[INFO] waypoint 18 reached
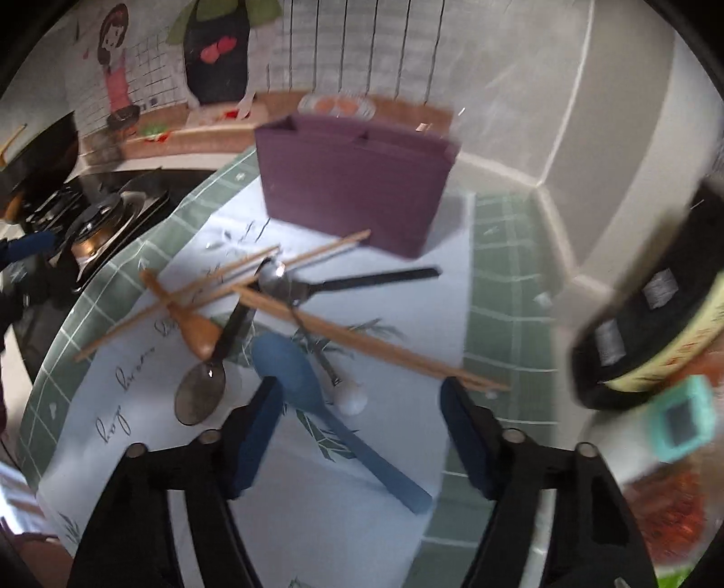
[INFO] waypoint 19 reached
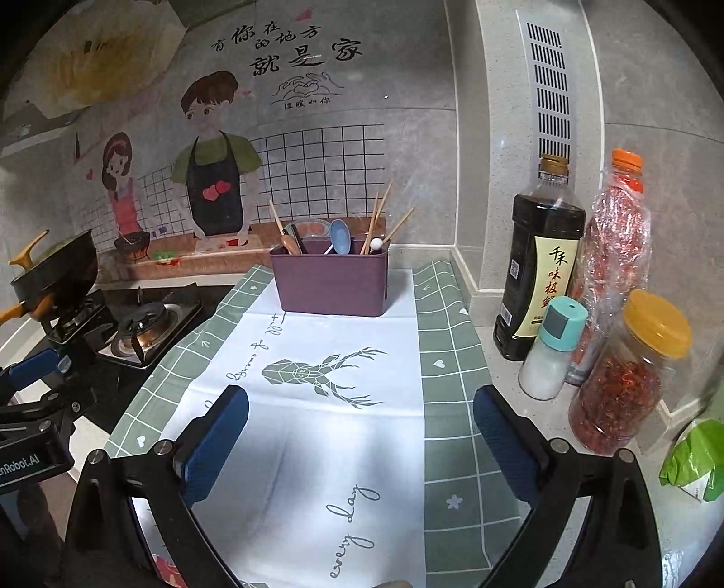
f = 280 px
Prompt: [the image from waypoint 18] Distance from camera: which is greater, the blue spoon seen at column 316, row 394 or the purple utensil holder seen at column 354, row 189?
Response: The purple utensil holder.

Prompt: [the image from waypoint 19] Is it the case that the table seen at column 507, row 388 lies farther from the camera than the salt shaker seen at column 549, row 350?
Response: Yes.

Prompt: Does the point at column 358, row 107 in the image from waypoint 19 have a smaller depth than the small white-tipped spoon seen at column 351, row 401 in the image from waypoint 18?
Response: No.

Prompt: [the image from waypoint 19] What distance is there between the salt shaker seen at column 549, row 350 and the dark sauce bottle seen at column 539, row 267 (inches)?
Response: 3.7 in.

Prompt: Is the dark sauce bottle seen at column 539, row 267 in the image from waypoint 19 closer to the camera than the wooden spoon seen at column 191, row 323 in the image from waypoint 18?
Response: No.

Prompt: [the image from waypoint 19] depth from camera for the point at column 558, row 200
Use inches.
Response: 9.2 in.

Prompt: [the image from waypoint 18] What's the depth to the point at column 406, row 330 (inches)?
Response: 8.5 in.

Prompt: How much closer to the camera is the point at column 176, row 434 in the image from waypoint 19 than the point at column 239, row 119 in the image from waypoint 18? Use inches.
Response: 4.7 in.

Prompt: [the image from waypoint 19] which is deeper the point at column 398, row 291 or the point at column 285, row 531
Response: The point at column 398, row 291.

